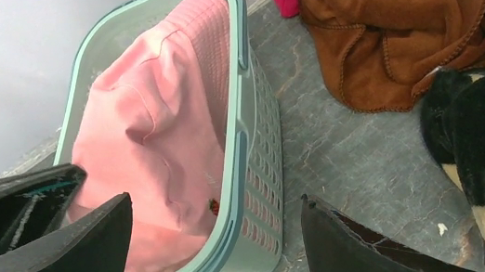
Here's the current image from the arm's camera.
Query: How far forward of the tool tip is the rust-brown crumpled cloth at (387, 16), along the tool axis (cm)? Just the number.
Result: 26.7
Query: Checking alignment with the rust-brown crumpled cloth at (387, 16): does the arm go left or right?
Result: right
